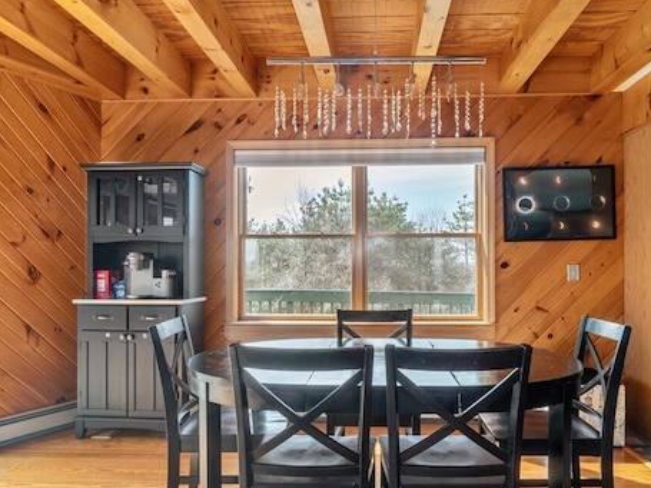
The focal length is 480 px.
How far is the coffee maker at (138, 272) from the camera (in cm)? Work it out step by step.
Edges: (138, 251), (138, 298)
True size ≈ 34.1 cm
Size in the image = 298 − 251 = 47 px
Depth = focal length × true size / size in the image = 480 × 34.1 / 47 = 348.3 cm
